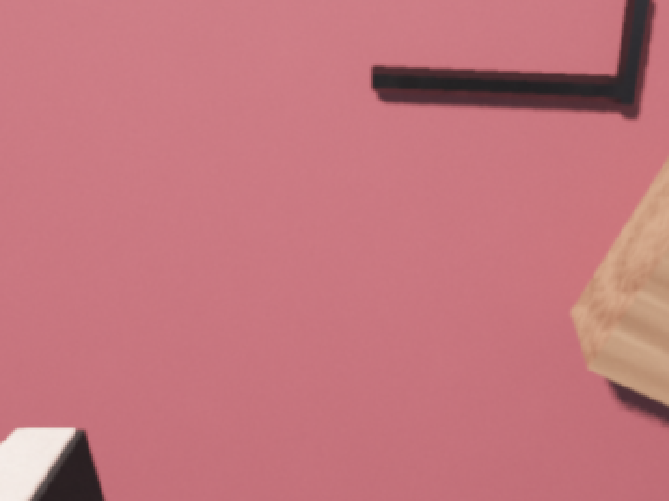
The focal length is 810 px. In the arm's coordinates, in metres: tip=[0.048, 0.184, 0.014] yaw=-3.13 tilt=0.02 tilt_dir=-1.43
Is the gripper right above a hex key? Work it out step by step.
Hex key: at (535, 82)
Spot straight below the gripper: (447, 211)
Offset right in the picture ≈ 0.020 m
Offset up in the picture ≈ 0.031 m
Picture right, in the arm's axes = (cos(yaw), sin(yaw)) = (cos(-3.13), sin(-3.13)) = (-1.000, -0.012)
Picture up, in the arm's axes = (-sin(yaw), cos(yaw)) = (0.012, -1.000)
Move = offset right × picture right + offset up × picture up = 0.020 × (-1.000, -0.012) + 0.031 × (0.012, -1.000) = (-0.020, -0.031) m
New position = tip + move = (0.048, 0.184) + (-0.020, -0.031) = (0.028, 0.153) m
Distance to move = √((-0.020)² + (-0.031)²) = 0.037 m
Lined up (within 0.02 m)? 0.037 ≥ 0.02, so no
